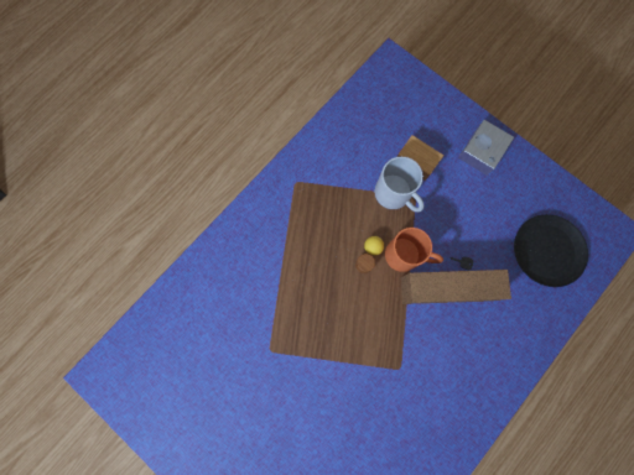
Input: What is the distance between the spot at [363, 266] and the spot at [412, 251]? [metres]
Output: 0.128 m
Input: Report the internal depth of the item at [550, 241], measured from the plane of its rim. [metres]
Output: 0.013 m
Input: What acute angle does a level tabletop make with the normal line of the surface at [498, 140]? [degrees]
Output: 89°
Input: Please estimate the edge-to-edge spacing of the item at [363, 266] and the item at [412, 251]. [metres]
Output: 0.032 m
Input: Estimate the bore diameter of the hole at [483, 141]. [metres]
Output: 0.039 m
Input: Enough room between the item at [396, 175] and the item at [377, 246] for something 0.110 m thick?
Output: Nope
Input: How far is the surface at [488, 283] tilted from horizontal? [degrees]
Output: 0°
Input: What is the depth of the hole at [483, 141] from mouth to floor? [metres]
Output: 0.019 m
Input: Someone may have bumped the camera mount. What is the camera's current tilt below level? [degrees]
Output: 78°
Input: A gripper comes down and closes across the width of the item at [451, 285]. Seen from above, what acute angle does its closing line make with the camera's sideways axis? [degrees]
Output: 88°
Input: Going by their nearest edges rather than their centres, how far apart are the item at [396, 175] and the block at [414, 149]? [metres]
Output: 0.024 m
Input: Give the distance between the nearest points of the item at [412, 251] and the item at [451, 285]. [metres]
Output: 0.013 m
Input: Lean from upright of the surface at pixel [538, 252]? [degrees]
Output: 90°
